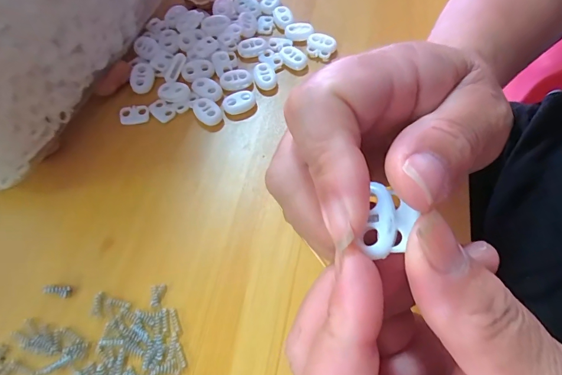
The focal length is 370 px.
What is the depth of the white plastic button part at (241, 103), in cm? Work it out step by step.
Opposite edges: (222, 108), (255, 96)
Actual size ≈ 2.3 cm
Apparent size = sqrt((255 - 222)^2 + (108 - 96)^2) = 35 px
Depth = focal length * actual size / apparent size = 370 * 2.3 / 35 = 24.3 cm
